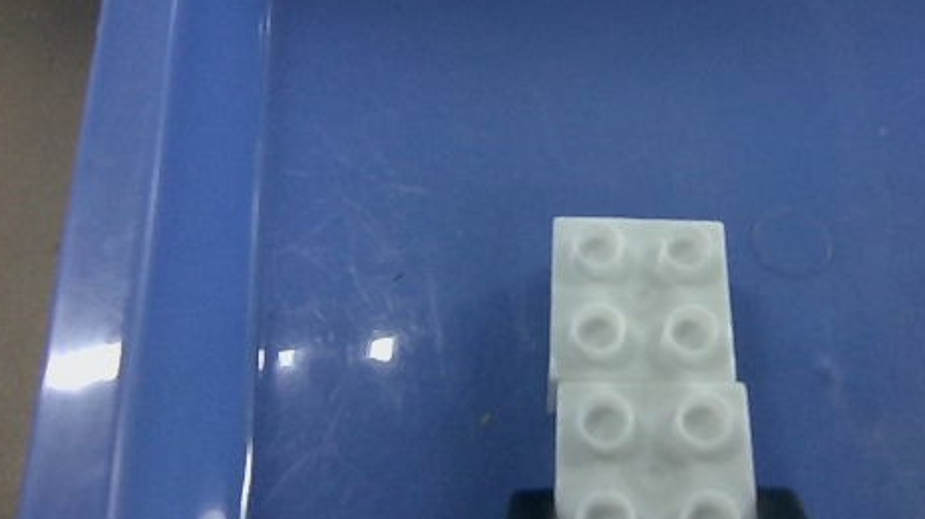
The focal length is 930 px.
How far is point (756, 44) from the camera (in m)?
0.221
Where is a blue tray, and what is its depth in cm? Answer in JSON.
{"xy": [852, 0], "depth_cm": 23.0}
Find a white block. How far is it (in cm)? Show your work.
Position in the image: (653, 458)
Endpoints: (555, 491), (754, 491)
Size in pixels = 754 - 555 = 199 px
Physical size ≈ 3.1 cm
Distance = focal length · physical size / size in pixels = 930 · 3.1 / 199 = 14.5 cm
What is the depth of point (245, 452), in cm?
16.7
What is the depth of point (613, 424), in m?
0.149
